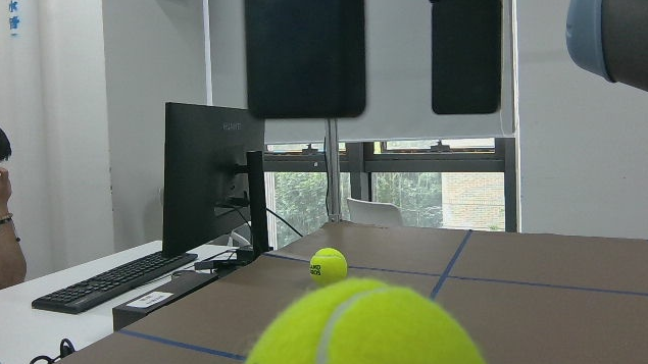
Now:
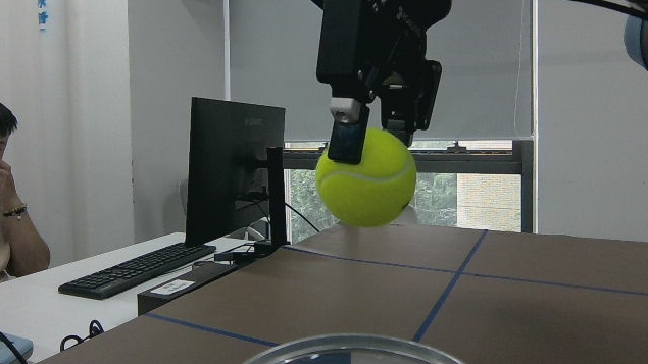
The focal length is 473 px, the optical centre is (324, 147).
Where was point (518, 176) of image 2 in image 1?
[501, 174]
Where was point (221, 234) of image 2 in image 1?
[202, 241]
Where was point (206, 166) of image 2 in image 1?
[183, 173]
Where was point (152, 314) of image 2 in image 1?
[126, 331]
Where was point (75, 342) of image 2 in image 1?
[44, 362]
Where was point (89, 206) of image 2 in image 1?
[66, 215]
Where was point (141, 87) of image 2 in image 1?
[118, 91]
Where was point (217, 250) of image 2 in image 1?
[198, 258]
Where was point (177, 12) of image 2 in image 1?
[154, 15]
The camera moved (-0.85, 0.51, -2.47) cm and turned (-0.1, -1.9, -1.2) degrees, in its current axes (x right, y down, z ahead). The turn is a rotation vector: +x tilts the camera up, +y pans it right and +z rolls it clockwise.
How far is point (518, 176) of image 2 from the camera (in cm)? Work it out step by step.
Same point in image 1: (501, 174)
Lens distortion: small
With the camera's turn undone = (501, 174) rotated by (0.1, 1.9, 1.2) degrees = (518, 177)
Disparity in y = 177 − 176 = 1 px, too small to triangulate
Estimated depth ≈ 258.4 cm
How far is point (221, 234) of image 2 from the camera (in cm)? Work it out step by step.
Same point in image 1: (202, 241)
Lens distortion: small
With the camera's turn undone = (202, 241) rotated by (0.1, 1.9, 1.2) degrees = (217, 237)
Disparity in x = 217 − 221 = -4 px, too small to triangulate
Estimated depth ≈ 109.8 cm
